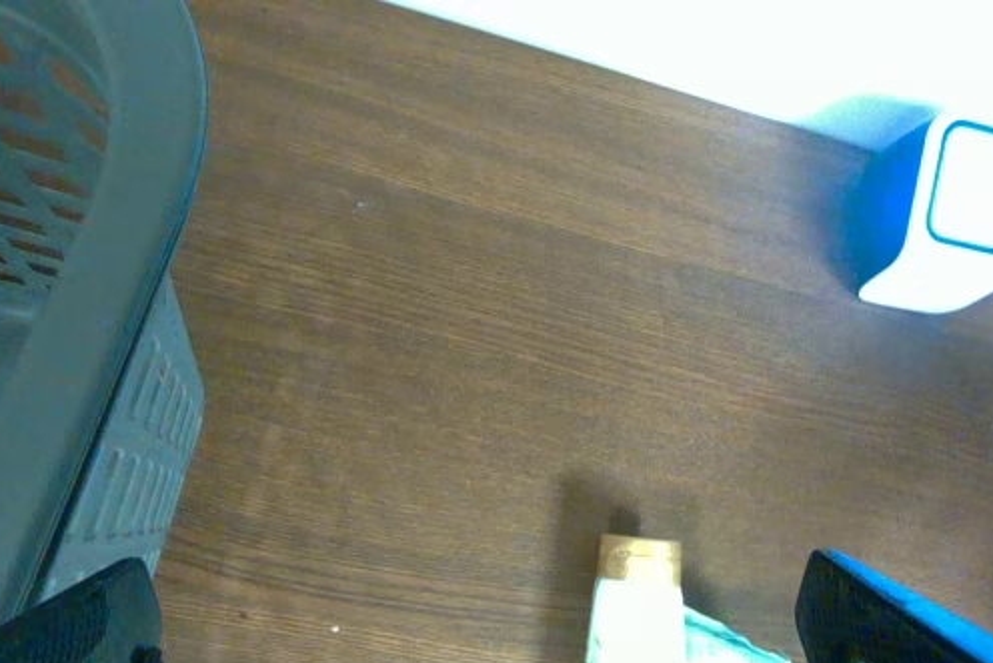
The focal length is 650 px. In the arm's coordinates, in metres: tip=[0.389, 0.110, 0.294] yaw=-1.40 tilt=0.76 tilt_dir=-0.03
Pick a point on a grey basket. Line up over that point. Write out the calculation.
Grey basket: at (25, 101)
Spot straight below the gripper: (384, 563)
Offset right in the picture ≈ -0.130 m
Offset up in the picture ≈ 0.140 m
Picture right, in the arm's axes = (cos(yaw), sin(yaw)) = (cos(-1.40), sin(-1.40)) = (0.170, -0.985)
Picture up, in the arm's axes = (-sin(yaw), cos(yaw)) = (0.985, 0.170)
Move = offset right * picture right + offset up * picture up = -0.130 * (0.170, -0.985) + 0.140 * (0.985, 0.170) = (0.116, 0.152) m
Target = tip + move = (0.389, 0.110) + (0.116, 0.152) = (0.505, 0.262) m
Length of the move = sqrt(0.116^2 + 0.152^2) = 0.191 m
Lined up to begin with (within 0.02 m)? 0.191 >= 0.02, so no
